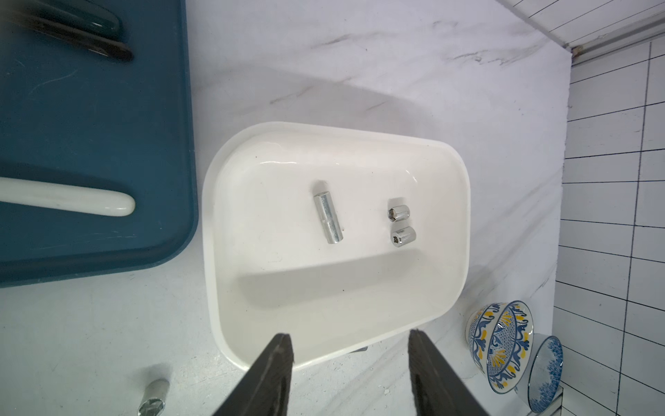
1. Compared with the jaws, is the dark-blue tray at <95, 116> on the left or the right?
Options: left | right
left
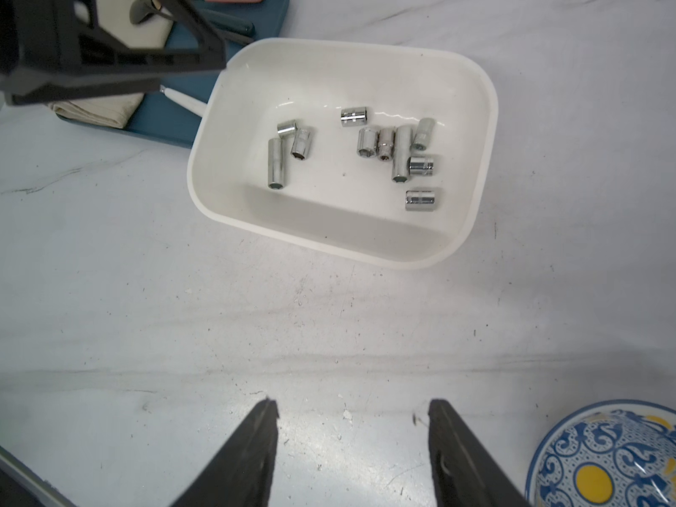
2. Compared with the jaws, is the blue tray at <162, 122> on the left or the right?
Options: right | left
left
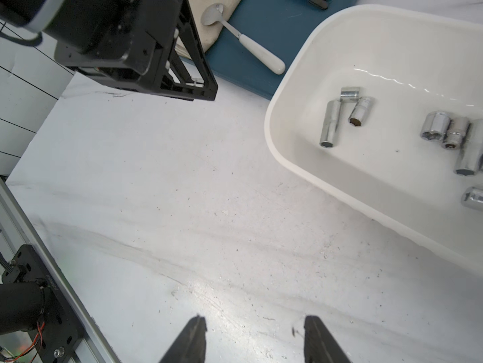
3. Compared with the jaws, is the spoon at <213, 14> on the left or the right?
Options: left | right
left
